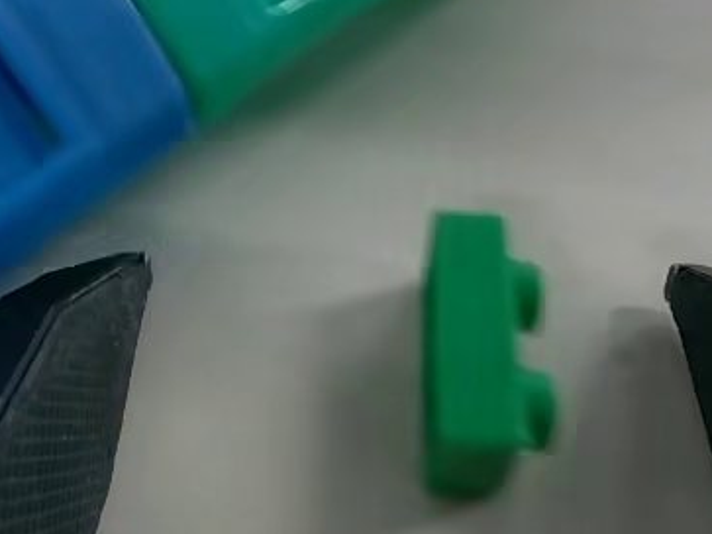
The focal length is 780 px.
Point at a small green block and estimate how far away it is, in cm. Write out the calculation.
Pixel: (485, 356)
Endpoints: (490, 214), (490, 493)
Span in pixels = 493 - 214 = 279 px
Real span ≈ 3.4 cm
Depth = focal length × real span / span in pixels = 780 × 3.4 / 279 = 9.5 cm
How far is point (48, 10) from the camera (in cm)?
8.2
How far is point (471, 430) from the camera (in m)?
0.082
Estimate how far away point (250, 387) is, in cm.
10.2
